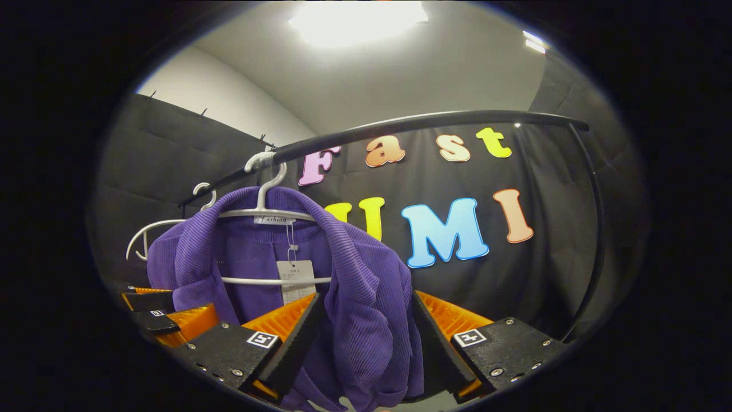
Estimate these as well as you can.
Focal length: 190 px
What's the distance to the point at (376, 100) from the camera position?
Options: 2.016 m | 3.652 m | 1.112 m
2.016 m
I'd like to know the distance between the point at (376, 100) and the point at (522, 210).
Options: 2.223 m | 0.525 m | 1.080 m | 4.573 m
2.223 m
What distance is the point at (401, 113) from the camera at?
Options: 1.058 m | 0.485 m | 2.308 m
2.308 m
Depth of the point at (378, 237) from the viewer?
Options: 1.460 m | 0.516 m | 2.454 m | 0.868 m
0.868 m
How far away from the viewer does the point at (433, 232) sit?
Options: 1.414 m | 0.766 m | 2.611 m | 0.415 m
0.766 m
What distance is the point at (264, 121) from the camera at?
Options: 2.903 m | 1.524 m | 0.800 m
1.524 m
